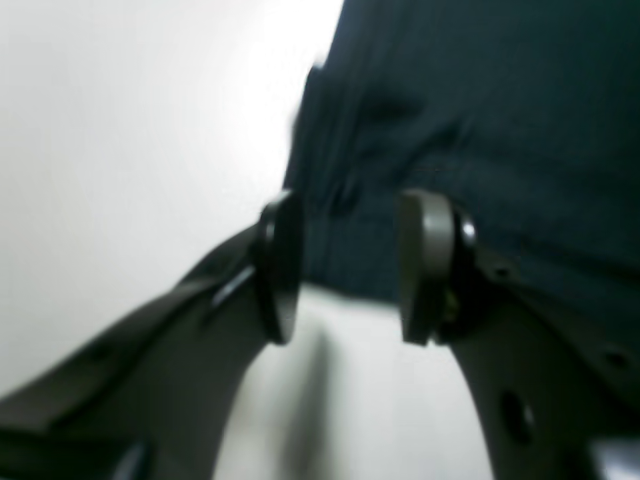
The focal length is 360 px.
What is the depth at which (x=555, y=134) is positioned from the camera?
0.22m

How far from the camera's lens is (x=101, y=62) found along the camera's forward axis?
0.574 ft

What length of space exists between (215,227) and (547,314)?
14.2 centimetres

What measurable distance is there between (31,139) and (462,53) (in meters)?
0.22

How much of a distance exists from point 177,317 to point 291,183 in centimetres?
11.9

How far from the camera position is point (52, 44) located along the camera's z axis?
6.79 inches

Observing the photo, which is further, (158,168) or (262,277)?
(158,168)

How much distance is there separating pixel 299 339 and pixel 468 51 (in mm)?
195

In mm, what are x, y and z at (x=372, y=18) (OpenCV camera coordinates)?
(30, -126, 205)

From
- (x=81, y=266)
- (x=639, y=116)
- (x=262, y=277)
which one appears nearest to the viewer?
(x=262, y=277)

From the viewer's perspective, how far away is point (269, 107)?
18.5 centimetres

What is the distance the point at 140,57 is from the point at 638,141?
1.011 feet

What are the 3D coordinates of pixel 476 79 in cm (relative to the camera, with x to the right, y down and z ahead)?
(9.5, -9.8, 21.2)

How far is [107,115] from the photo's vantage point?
0.17 meters

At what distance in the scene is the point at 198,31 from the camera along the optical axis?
185mm

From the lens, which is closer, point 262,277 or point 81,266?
point 262,277

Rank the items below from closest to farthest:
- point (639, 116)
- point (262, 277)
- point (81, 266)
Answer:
point (262, 277) < point (81, 266) < point (639, 116)

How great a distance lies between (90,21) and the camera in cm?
17.7

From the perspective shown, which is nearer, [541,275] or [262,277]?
[262,277]

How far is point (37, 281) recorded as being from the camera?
0.16 m

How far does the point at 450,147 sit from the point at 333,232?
0.09m

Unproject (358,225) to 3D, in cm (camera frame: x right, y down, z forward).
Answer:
(2.0, -0.8, 18.4)

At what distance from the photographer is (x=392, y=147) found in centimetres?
19.5
